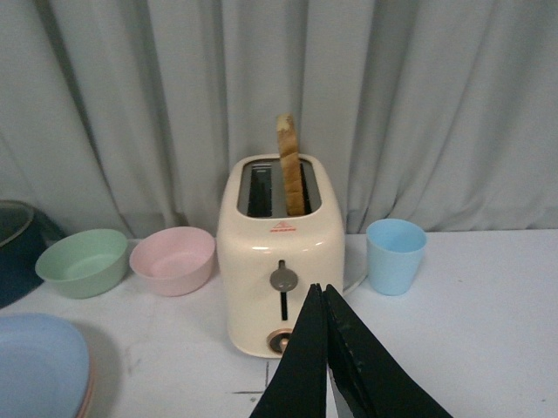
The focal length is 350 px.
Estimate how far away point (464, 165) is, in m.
0.495
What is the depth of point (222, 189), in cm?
51.6
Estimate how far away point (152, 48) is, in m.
0.409
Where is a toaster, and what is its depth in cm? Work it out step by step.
Pixel: (279, 252)
Endpoints: (217, 256), (343, 256)
Size in the image = 343 - 217 = 126 px
Actual size ≈ 12.1 cm
Distance from the camera = focal length × actual size / size in the image = 350 × 12.1 / 126 = 33.6 cm
